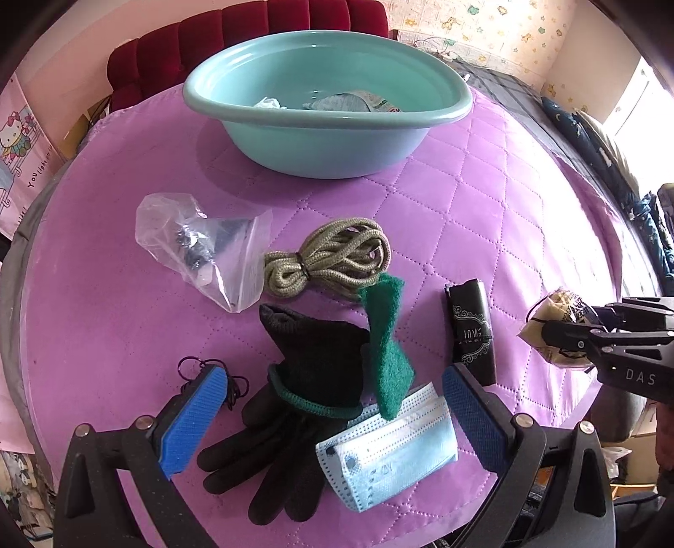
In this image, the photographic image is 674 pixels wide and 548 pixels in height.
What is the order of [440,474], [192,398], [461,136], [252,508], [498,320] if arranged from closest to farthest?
[192,398] < [252,508] < [440,474] < [498,320] < [461,136]

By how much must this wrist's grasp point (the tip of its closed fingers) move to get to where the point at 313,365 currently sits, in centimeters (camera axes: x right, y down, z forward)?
(-0.9, 0.2, -0.5)

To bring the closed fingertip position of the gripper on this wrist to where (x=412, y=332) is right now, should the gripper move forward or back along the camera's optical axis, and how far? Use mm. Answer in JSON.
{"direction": "forward", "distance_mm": 49}

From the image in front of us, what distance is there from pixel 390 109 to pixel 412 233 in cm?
14.3

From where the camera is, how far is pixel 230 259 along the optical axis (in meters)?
0.161

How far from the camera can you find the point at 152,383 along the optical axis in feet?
0.498

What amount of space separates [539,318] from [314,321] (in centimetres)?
16.0

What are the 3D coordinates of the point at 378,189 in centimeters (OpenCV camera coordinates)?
(4.2, -9.5, 22.5)

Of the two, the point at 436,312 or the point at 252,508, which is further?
the point at 436,312

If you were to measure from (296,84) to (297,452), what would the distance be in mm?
389

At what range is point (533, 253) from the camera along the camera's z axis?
205mm

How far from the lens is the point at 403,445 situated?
126 mm

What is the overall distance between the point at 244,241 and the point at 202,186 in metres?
0.096

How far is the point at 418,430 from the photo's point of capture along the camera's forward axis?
13.6cm

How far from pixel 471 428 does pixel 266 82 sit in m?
0.377

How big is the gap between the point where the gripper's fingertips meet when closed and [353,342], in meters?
0.015

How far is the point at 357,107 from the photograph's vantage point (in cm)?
22.3

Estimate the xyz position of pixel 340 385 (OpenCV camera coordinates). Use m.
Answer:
(0.004, 0.048, 0.126)

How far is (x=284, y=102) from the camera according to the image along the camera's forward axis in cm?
26.0

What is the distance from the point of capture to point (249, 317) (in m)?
0.177

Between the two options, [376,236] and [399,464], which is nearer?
[399,464]

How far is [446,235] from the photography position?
0.685 feet

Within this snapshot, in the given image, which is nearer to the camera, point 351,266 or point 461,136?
point 351,266

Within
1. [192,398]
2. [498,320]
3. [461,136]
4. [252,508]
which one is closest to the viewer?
[192,398]

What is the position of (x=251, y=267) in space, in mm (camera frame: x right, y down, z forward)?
(-51, -15, 158)

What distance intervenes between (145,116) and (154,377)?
40.4cm

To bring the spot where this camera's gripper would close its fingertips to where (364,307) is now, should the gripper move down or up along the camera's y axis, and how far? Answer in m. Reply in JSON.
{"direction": "up", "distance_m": 0.023}
